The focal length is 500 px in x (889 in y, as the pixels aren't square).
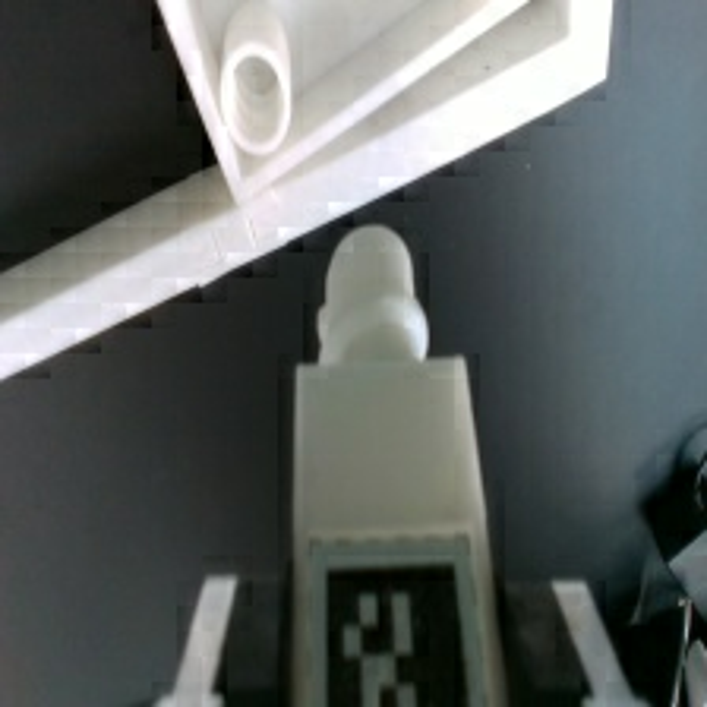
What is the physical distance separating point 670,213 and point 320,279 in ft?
0.763

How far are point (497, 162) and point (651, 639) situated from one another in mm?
387

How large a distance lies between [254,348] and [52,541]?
20.0 centimetres

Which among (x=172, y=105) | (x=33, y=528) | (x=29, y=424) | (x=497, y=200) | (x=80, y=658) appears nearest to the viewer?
(x=172, y=105)

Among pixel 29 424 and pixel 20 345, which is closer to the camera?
pixel 20 345

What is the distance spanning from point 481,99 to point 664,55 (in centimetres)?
11.9

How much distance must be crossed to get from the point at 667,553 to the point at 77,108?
19.85 inches

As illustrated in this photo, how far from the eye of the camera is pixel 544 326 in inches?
14.17

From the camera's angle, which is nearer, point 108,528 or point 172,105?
point 172,105

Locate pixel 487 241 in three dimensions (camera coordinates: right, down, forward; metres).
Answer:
(0.083, -0.039, 0.323)

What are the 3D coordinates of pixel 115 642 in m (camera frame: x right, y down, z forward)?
(-0.225, 0.153, 0.463)

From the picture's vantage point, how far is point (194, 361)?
13.26 inches

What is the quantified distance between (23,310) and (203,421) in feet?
0.393

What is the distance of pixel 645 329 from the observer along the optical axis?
374 mm

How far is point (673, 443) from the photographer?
435mm

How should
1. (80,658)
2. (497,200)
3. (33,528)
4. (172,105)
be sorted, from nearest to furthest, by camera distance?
(172,105)
(497,200)
(33,528)
(80,658)

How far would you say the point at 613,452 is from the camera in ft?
1.413

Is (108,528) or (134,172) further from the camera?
(108,528)

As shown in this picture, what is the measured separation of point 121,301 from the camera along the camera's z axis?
278mm

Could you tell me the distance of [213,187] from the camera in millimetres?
274

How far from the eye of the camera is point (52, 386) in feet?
1.091

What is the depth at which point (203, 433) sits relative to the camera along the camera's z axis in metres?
0.366

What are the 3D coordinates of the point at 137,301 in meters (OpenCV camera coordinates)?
(-0.124, -0.015, 0.279)
